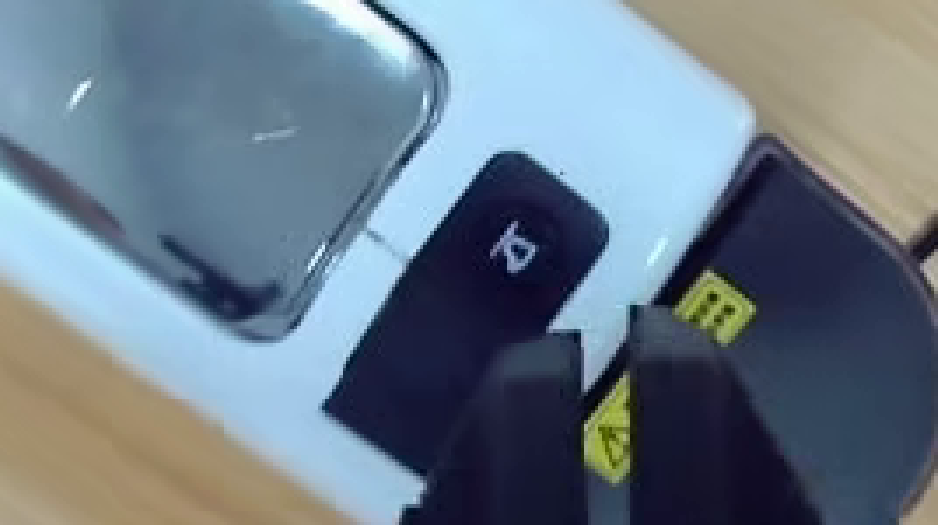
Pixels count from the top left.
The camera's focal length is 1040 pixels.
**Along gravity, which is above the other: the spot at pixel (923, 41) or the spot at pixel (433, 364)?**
spot at pixel (433, 364)

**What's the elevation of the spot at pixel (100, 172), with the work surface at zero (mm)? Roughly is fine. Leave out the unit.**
216

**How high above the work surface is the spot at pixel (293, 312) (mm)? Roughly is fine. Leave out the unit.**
217

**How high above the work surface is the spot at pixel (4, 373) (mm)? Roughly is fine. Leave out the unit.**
0

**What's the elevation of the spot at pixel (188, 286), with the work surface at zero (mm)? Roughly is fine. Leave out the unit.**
216

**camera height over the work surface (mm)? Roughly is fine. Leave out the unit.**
368

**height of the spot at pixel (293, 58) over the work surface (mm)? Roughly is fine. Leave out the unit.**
217

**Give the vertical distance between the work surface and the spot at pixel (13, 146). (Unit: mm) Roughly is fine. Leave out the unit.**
215

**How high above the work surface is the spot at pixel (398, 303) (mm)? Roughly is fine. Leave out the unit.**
219

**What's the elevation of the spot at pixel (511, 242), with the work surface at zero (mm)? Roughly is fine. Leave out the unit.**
220

